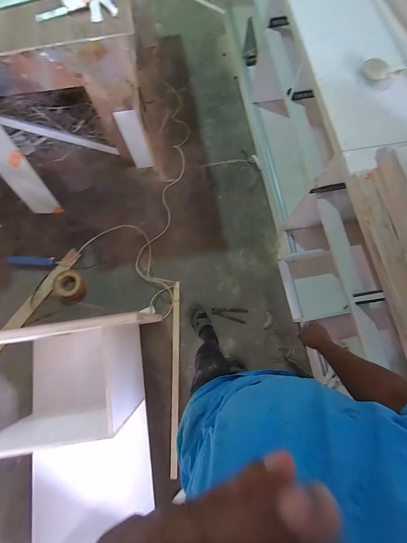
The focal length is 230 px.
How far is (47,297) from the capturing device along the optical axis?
1445mm

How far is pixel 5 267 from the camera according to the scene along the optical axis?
1520 millimetres

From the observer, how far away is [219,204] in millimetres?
1649

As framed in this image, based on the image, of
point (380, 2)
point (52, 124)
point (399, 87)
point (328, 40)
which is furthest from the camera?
point (52, 124)

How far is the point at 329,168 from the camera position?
0.89m

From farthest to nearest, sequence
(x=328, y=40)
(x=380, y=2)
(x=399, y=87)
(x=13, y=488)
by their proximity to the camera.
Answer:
(x=13, y=488) > (x=328, y=40) > (x=380, y=2) > (x=399, y=87)

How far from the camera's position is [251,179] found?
164.5cm

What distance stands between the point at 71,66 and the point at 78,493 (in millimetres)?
2231

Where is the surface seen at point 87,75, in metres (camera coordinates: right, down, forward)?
(-0.551, -0.928, 1.072)

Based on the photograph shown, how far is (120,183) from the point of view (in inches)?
62.99

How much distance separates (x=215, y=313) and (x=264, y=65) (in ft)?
5.64

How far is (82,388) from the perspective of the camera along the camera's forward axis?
4.842 feet

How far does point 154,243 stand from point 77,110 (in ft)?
4.05

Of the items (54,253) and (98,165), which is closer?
(54,253)

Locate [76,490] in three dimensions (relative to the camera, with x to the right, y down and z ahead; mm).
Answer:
(-731, 1259, 1302)

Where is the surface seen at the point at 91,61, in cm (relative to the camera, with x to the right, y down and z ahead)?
(-50.3, -94.5, 102.1)

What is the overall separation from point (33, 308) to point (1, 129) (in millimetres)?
978

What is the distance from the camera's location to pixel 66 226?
1585mm

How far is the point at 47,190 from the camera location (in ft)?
4.47

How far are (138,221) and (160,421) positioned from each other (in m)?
1.30

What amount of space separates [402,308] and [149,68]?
2534 mm

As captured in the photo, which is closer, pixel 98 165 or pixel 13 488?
pixel 13 488

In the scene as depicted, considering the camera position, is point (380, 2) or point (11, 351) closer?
point (380, 2)
